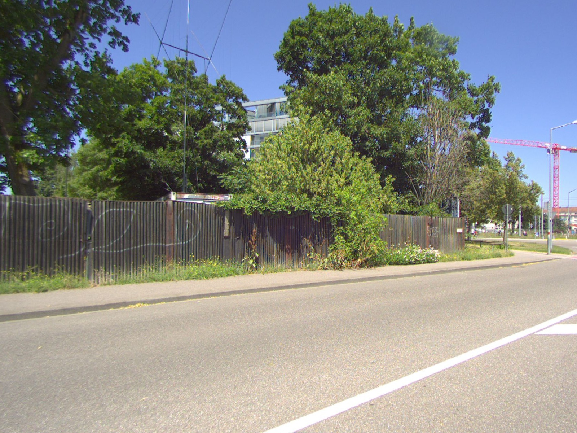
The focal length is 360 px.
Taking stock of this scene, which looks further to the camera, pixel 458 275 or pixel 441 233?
pixel 441 233

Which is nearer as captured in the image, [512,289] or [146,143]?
[512,289]

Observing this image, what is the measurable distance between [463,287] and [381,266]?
390cm

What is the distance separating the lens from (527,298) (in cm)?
743

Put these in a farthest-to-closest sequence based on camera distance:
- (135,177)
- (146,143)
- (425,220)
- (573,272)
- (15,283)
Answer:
(146,143), (135,177), (425,220), (573,272), (15,283)

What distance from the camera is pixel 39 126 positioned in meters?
13.5

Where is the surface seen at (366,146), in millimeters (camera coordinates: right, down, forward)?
(4442, -3850, 20134)

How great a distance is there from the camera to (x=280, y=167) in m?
16.4

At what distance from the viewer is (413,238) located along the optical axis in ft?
50.5

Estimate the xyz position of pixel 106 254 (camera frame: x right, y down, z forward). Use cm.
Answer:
(-453, 91, 901)

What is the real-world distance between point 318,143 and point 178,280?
9397 mm

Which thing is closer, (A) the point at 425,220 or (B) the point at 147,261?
(B) the point at 147,261

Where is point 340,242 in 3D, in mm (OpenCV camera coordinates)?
(1945, 914, 13101)

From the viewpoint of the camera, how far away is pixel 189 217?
10224mm

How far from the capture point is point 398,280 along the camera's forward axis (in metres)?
10.1

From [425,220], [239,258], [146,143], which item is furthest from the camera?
[146,143]

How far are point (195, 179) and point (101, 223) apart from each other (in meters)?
19.8

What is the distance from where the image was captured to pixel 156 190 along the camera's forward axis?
101ft

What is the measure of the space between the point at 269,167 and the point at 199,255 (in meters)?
6.85

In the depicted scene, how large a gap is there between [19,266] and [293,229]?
24.6ft

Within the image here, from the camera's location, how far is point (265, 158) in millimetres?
16118

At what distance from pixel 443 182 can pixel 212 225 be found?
13.6 meters

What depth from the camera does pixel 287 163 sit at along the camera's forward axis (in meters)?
15.1
